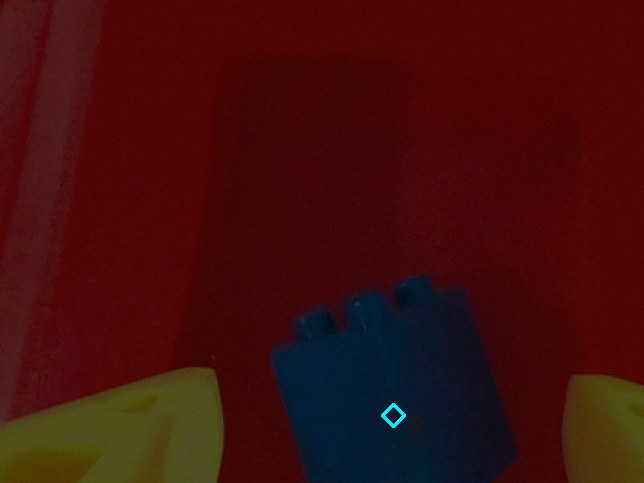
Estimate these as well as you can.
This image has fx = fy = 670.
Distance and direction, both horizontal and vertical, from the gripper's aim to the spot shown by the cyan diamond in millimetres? 0 mm left, then 23 mm down.
